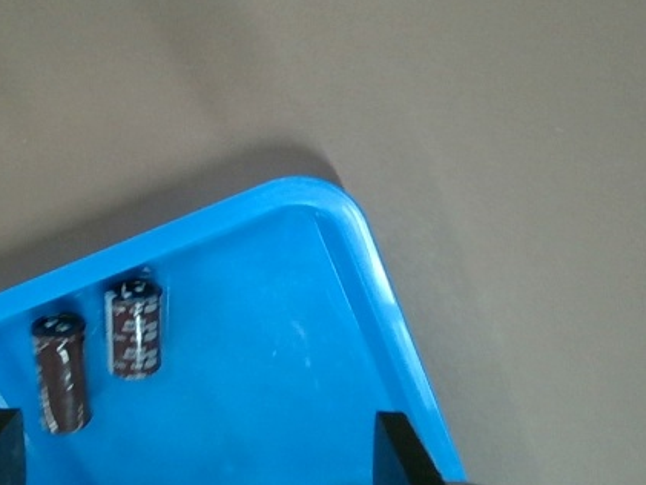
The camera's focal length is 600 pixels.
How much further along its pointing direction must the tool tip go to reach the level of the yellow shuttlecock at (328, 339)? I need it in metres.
Not visible

